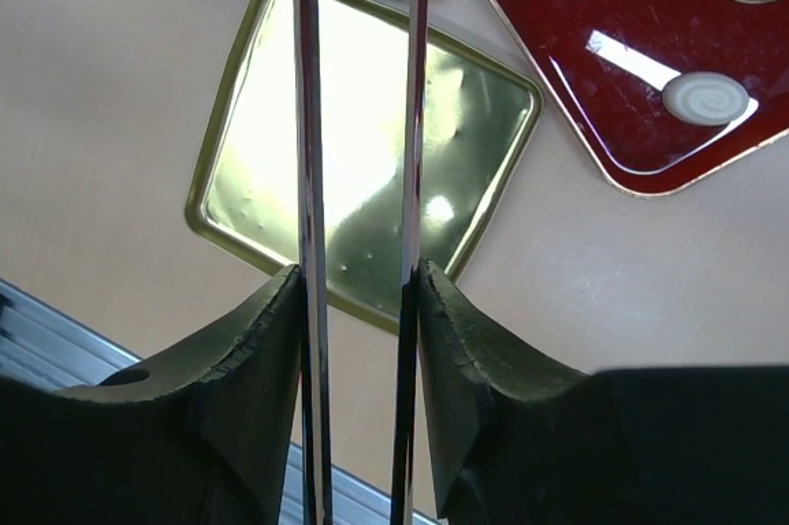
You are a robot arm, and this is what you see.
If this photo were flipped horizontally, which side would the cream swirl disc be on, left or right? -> left
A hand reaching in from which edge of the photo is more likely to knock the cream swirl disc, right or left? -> right
